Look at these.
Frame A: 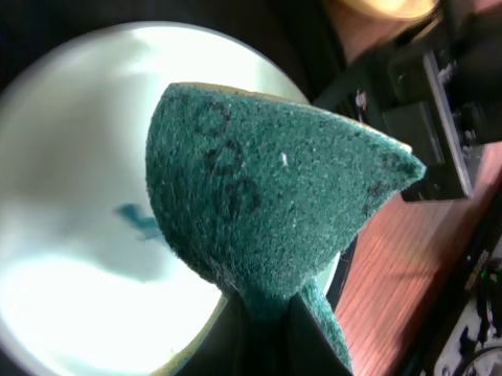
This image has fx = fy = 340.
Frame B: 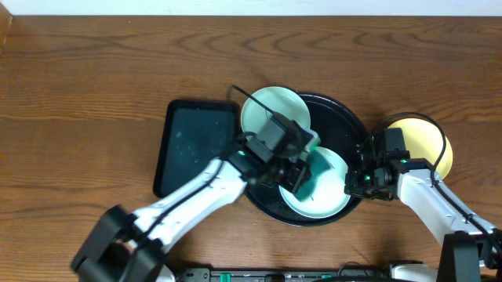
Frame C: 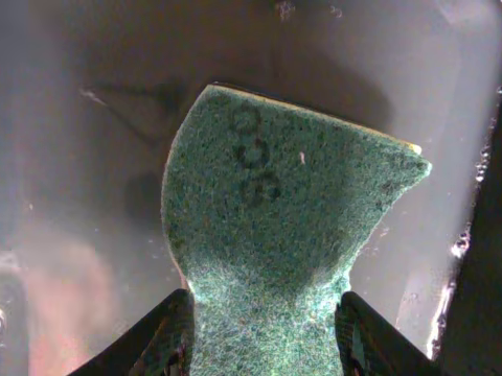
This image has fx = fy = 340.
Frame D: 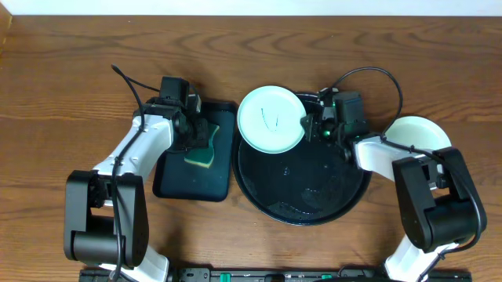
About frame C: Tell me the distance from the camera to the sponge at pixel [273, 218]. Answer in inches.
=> 3.9 in
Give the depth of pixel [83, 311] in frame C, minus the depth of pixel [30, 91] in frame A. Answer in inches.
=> -1.3 in
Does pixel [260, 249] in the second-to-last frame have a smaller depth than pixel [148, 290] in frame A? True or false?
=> True
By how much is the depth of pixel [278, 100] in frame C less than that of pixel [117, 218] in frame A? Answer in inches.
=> 2.3 in
